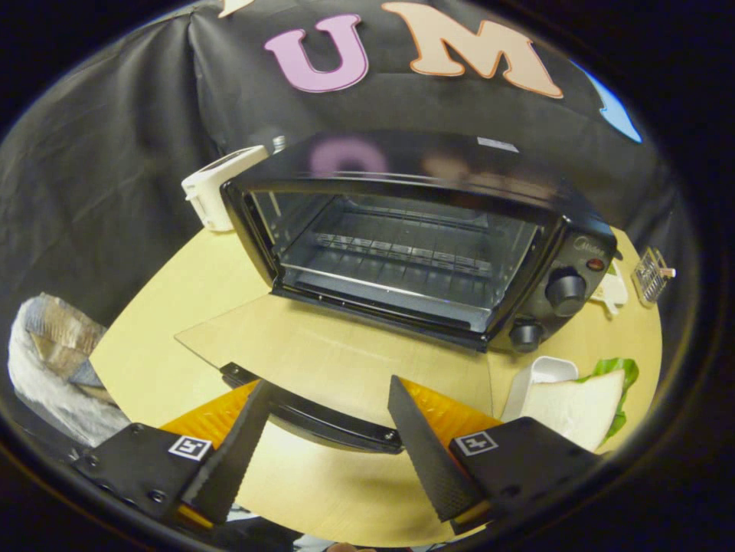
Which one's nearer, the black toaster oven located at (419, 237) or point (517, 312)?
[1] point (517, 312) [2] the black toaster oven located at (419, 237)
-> 1
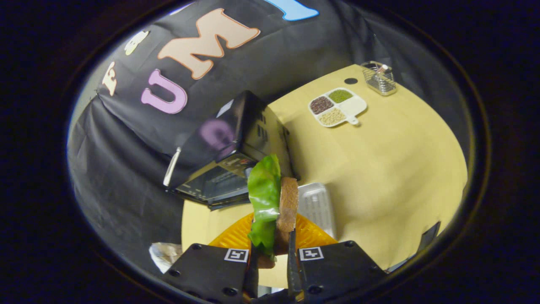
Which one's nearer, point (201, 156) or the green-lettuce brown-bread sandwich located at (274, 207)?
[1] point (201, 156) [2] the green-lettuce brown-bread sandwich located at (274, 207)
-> 2
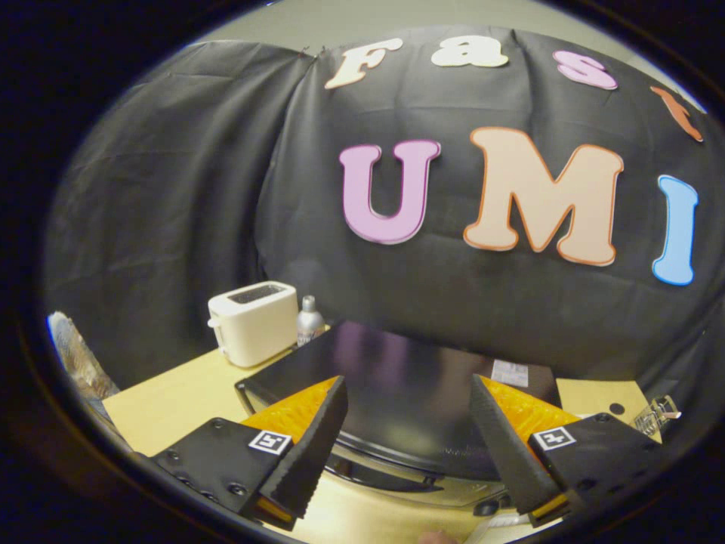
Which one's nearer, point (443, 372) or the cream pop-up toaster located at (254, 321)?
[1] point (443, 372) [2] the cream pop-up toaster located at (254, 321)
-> 1
